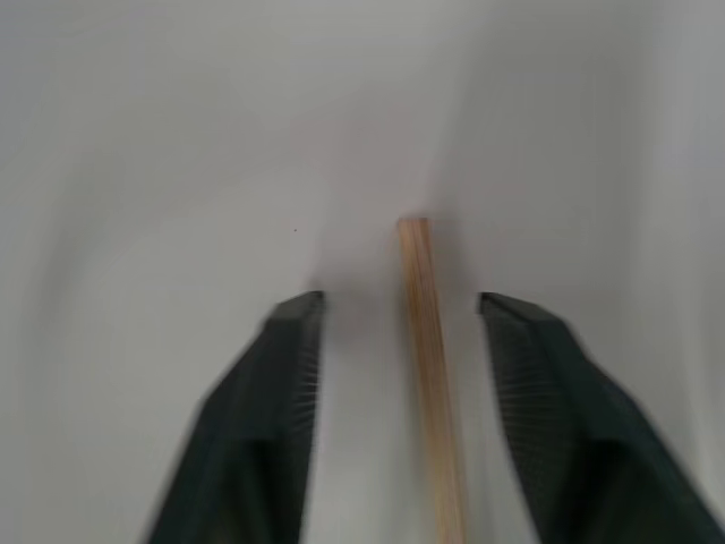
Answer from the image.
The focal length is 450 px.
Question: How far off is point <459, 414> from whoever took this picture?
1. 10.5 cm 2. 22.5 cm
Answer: 1

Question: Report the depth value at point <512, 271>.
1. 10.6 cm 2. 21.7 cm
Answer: 1

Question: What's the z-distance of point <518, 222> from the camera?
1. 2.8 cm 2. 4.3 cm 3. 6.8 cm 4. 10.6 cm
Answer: 4

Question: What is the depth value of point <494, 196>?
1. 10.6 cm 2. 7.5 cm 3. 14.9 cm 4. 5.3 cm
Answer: 1

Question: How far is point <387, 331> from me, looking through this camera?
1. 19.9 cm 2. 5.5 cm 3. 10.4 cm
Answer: 3

